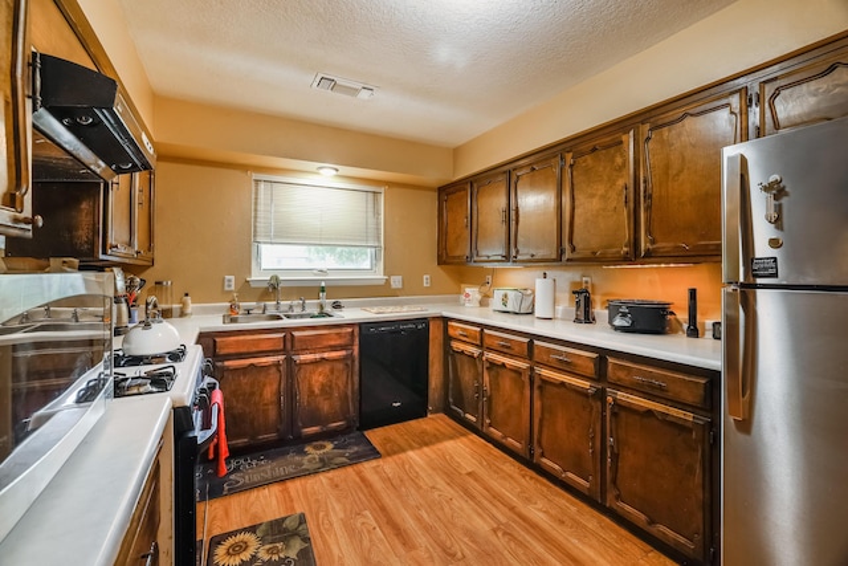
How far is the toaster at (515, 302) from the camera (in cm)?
305.1
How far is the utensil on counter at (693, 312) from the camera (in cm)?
208.8
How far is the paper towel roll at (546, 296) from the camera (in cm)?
277.5
